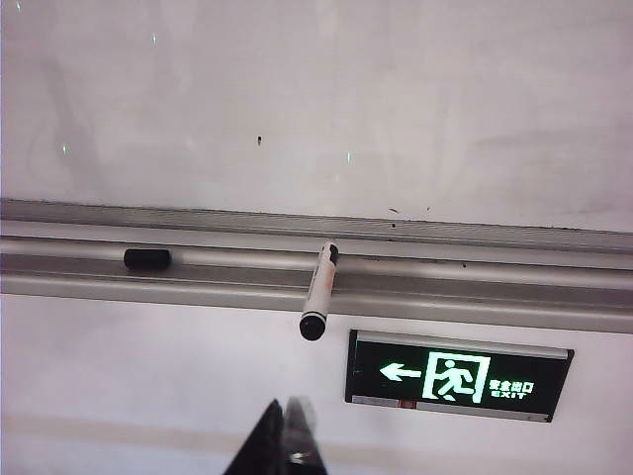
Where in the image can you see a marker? (318, 289)
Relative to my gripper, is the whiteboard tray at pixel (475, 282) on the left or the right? Right.
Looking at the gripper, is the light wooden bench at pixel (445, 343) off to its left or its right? I can't answer that: there isn't a light wooden bench in the photo.
